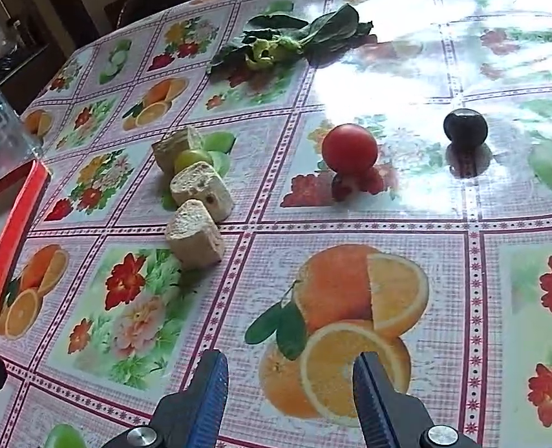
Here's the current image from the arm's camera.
Nearer to camera: the surface at (38, 67), or the surface at (395, 326)? Answer in a sentence.
Of the surface at (395, 326) and the surface at (38, 67), the one nearer the lens is the surface at (395, 326).
Nearer to camera: the surface at (297, 389), or the surface at (242, 150)? Answer in a sentence.
Of the surface at (242, 150) and the surface at (297, 389), the one nearer the lens is the surface at (297, 389).
Nearer to camera: the surface at (64, 56), or the surface at (189, 366)? Answer in a sentence.
Of the surface at (189, 366) and the surface at (64, 56), the one nearer the lens is the surface at (189, 366).
is the surface at (449, 194) closer than 0.4 metres to the camera
yep
Tell me the distance between the surface at (449, 194) and the surface at (38, 67). Answer in a sentence.
Between the surface at (449, 194) and the surface at (38, 67), the distance is 1.745 metres.
Report the point-to-point distance between the surface at (64, 56) and the surface at (189, 366). Answer in a sentence.
The estimated distance from the surface at (189, 366) to the surface at (64, 56) is 1.848 metres.
